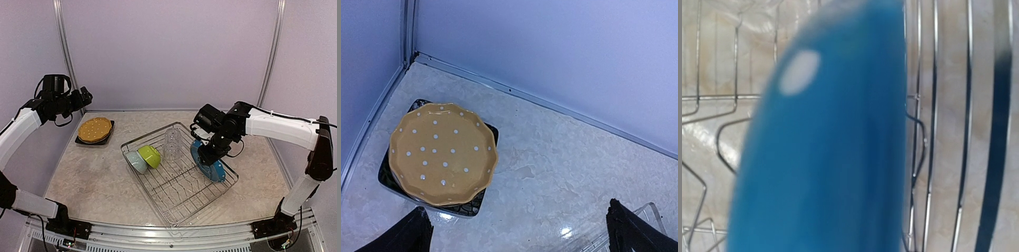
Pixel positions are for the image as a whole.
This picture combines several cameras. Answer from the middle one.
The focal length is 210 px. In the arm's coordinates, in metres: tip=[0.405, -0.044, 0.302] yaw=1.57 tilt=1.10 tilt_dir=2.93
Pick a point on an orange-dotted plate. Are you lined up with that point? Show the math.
Orange-dotted plate: at (442, 152)
Going straight down, the gripper lands at: (454, 233)
Gap right in the image ≈ -0.037 m
Gap up in the image ≈ 0.138 m
Image right, in the arm's axes = (cos(yaw), sin(yaw)) = (cos(1.57), sin(1.57)) = (0.001, 1.000)
Image up, in the arm's axes = (-sin(yaw), cos(yaw)) = (-1.000, 0.001)
Move = gap right × image right + gap up × image up = -0.037 × (0.001, 1.000) + 0.138 × (-1.000, 0.001) = (-0.138, -0.037) m
Target = tip + move = (0.405, -0.044) + (-0.138, -0.037) = (0.267, -0.081) m
Distance to move = √((-0.138)² + (-0.037)²) = 0.143 m
Lined up (within 0.02 m)? 0.143 ≥ 0.02, so no
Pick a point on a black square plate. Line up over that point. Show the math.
Black square plate: at (470, 210)
Going straight down, the gripper lands at: (454, 233)
Gap right in the image ≈ 0.023 m
Gap up in the image ≈ 0.042 m
Image right, in the arm's axes = (cos(yaw), sin(yaw)) = (cos(1.57), sin(1.57)) = (0.001, 1.000)
Image up, in the arm's axes = (-sin(yaw), cos(yaw)) = (-1.000, 0.001)
Move = gap right × image right + gap up × image up = 0.023 × (0.001, 1.000) + 0.042 × (-1.000, 0.001) = (-0.042, 0.023) m
Target = tip + move = (0.405, -0.044) + (-0.042, 0.023) = (0.363, -0.021) m
Distance to move = √((-0.042)² + 0.023²) = 0.048 m
Lined up before moving (within 0.02 m)? 0.048 ≥ 0.02, so no
